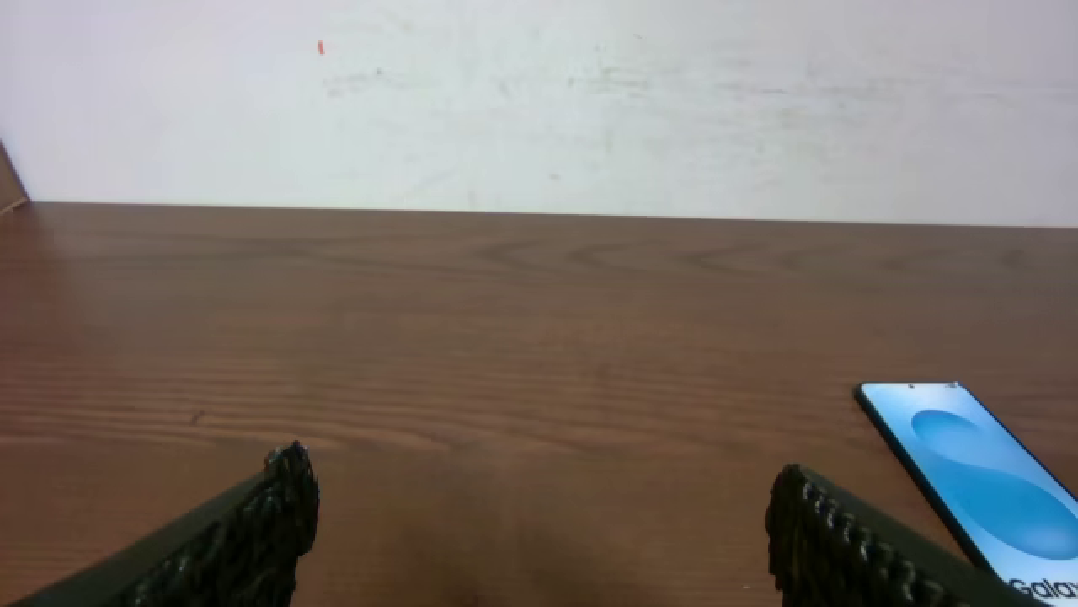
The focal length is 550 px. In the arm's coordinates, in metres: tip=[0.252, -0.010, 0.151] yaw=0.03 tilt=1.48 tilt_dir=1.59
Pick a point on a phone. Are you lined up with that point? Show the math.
Phone: at (1004, 506)
Where the gripper would land if lowered straight down: below the image
Gap right in the image ~ 0.251 m
Gap up in the image ~ 0.125 m
Image right, in the arm's axes = (cos(yaw), sin(yaw)) = (cos(0.03), sin(0.03)) = (1.000, 0.030)
Image up, in the arm's axes = (-sin(yaw), cos(yaw)) = (-0.030, 1.000)
Move = gap right * image right + gap up * image up = 0.251 * (1.000, 0.030) + 0.125 * (-0.030, 1.000) = (0.247, 0.133) m
New position = tip + move = (0.252, -0.010) + (0.247, 0.133) = (0.499, 0.123) m
Length of the move = sqrt(0.247**2 + 0.133**2) = 0.281 m
Lined up (within 0.02 m)? 0.281 >= 0.02, so no
